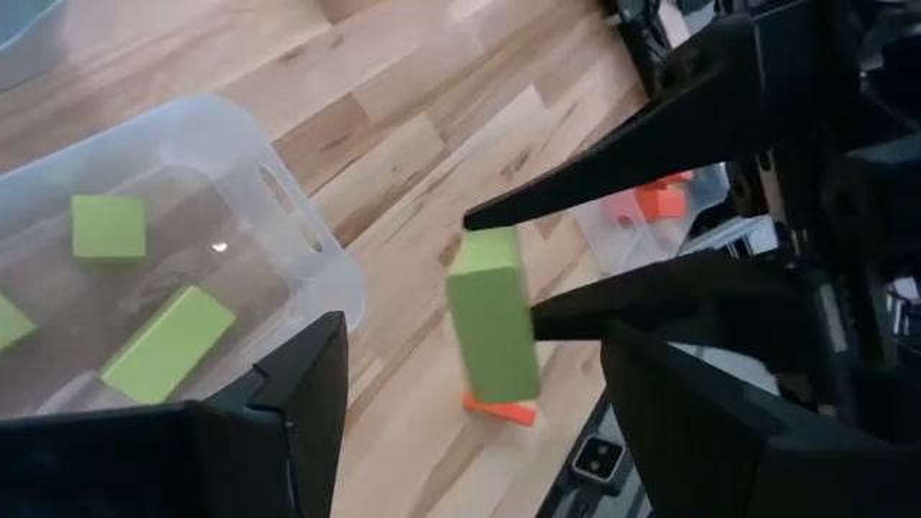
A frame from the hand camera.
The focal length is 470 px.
Input: Edge to edge, how wide is the lime green block seen at (164, 350), in centimeters?
Output: 3.2
